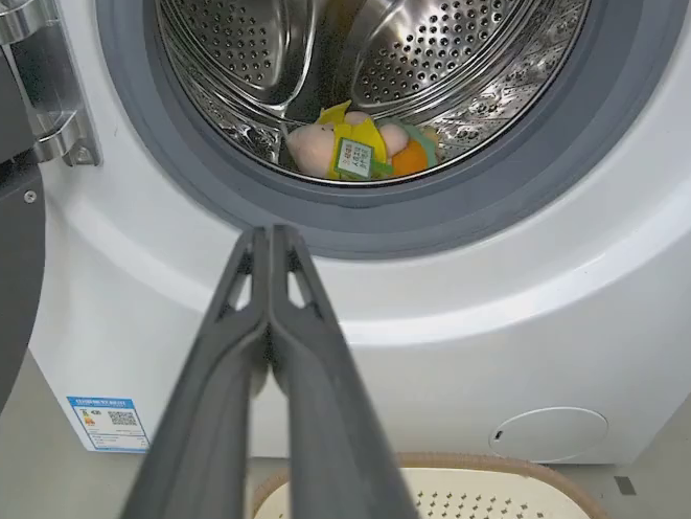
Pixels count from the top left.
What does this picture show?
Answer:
It shows a gripper in front of an open washing machine with a colourful soft toy inside its drum.
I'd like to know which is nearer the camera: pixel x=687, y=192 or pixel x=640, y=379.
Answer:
pixel x=687, y=192
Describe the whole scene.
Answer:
A gripper points toward an open white front-loading washing machine with a grey door seal. A soft toy with pink, yellow, green and orange parts lies inside the metal drum. Part of a light-coloured basket with holes and a brownish rim is on the floor in front of the machine.
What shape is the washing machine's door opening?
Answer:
The door opening is round.
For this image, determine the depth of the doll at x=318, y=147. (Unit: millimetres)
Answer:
511
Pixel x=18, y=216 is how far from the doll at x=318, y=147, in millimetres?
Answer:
297
